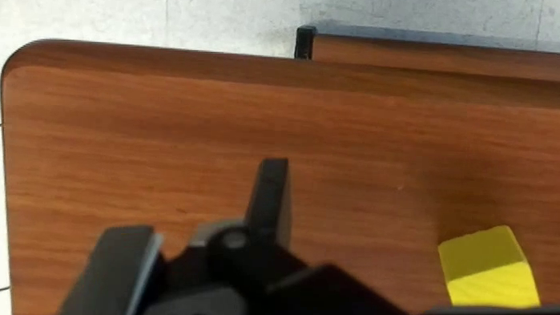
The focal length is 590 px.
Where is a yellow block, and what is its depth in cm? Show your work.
Position in the image: (489, 276)
Opposite edges: (446, 285), (528, 263)
Apparent size = sqrt((528 - 446)**2 + (285 - 263)**2) = 85 px
Actual size ~ 2.7 cm
Depth = focal length * actual size / apparent size = 590 * 2.7 / 85 = 18.7 cm
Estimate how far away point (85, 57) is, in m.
0.227
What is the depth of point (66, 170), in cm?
23.2
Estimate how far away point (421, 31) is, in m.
0.936
